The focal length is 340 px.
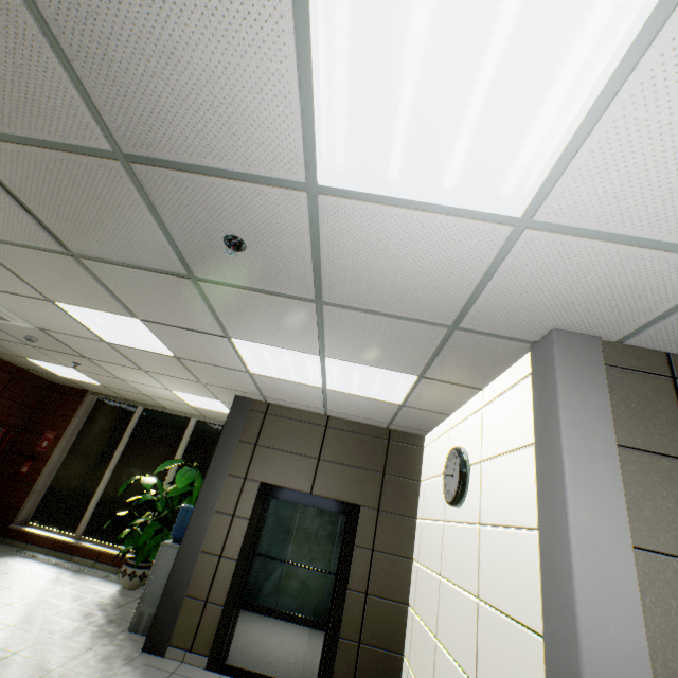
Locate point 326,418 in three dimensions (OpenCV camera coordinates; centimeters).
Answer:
(-20, 128, 545)

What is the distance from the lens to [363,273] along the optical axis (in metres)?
2.13

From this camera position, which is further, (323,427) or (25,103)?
(323,427)

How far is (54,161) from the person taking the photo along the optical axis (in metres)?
1.85

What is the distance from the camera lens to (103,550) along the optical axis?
22.2ft

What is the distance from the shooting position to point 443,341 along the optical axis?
269cm

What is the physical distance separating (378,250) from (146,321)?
9.33ft

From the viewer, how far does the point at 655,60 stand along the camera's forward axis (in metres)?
0.99

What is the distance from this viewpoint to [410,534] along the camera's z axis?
473cm

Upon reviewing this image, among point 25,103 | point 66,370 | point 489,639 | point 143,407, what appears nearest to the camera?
point 25,103

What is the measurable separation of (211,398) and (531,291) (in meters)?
5.68

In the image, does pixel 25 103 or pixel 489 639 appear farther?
pixel 489 639

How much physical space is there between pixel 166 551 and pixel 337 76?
5.97m

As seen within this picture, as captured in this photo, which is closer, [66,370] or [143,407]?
[66,370]

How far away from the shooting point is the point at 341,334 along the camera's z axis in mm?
2912

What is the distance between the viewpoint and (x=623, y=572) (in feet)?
5.27

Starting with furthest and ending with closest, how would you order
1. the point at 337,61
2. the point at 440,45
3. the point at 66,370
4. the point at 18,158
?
the point at 66,370 > the point at 18,158 > the point at 337,61 > the point at 440,45

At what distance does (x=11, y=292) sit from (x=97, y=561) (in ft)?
19.4

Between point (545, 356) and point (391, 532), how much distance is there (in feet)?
12.0

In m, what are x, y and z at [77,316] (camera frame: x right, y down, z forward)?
(-3.00, -0.26, 3.90)

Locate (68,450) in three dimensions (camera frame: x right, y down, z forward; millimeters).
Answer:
(-6285, 2595, 7871)

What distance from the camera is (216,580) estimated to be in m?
4.46

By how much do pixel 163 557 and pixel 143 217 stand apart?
4.93 metres
